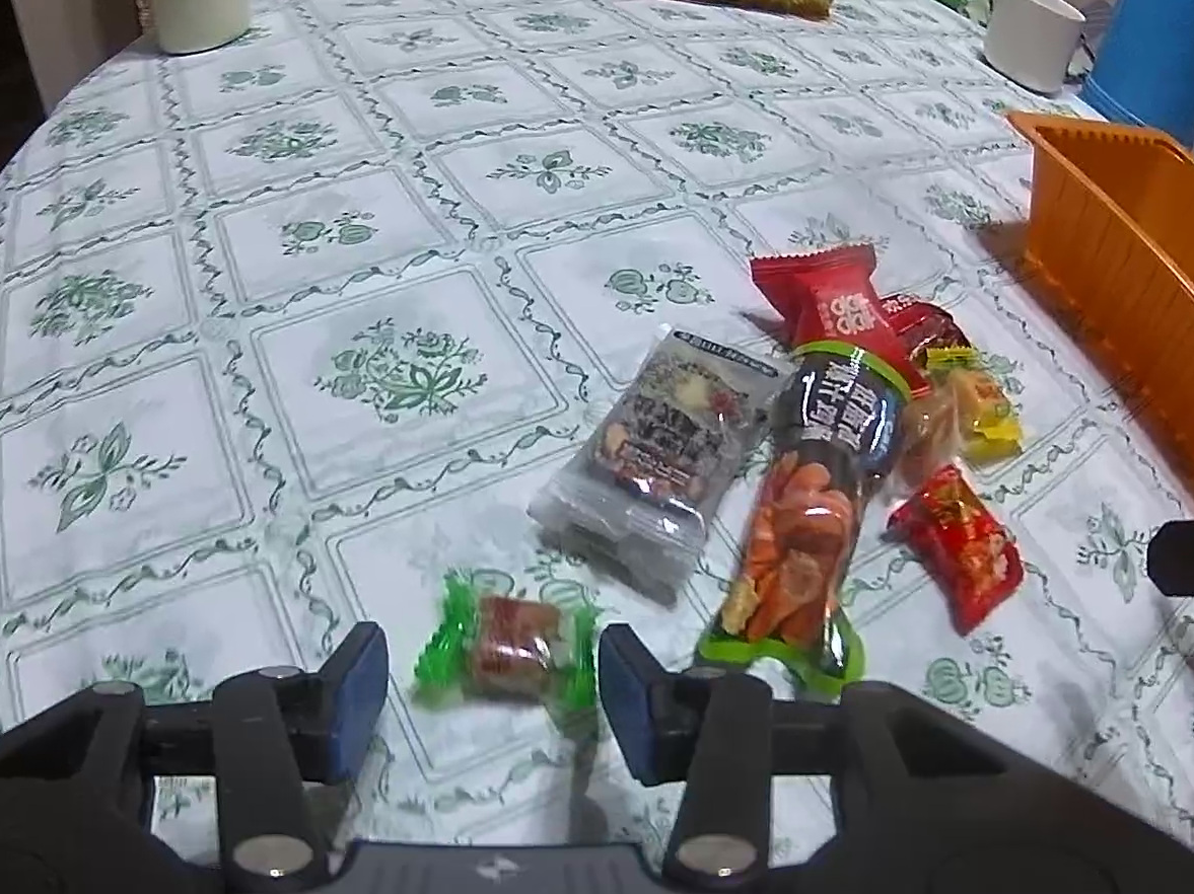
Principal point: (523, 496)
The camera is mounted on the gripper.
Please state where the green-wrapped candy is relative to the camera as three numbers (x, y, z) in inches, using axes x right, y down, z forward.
[0.1, 1.8, 6.8]
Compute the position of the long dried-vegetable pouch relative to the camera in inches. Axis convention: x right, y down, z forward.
[3.1, 0.7, 7.1]
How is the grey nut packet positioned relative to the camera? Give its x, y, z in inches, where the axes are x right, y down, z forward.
[1.7, 0.0, 7.9]
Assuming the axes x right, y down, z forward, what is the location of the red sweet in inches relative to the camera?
[5.4, 1.1, 7.5]
